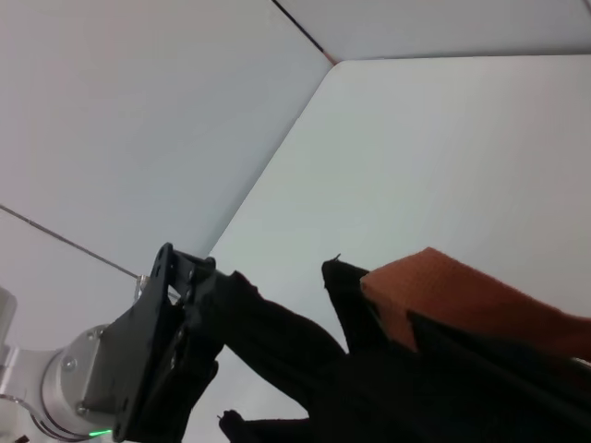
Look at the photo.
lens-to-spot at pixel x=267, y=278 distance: 25 inches.
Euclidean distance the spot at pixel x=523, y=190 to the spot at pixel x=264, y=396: 12 inches.
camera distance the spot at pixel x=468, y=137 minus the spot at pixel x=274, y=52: -9 inches.
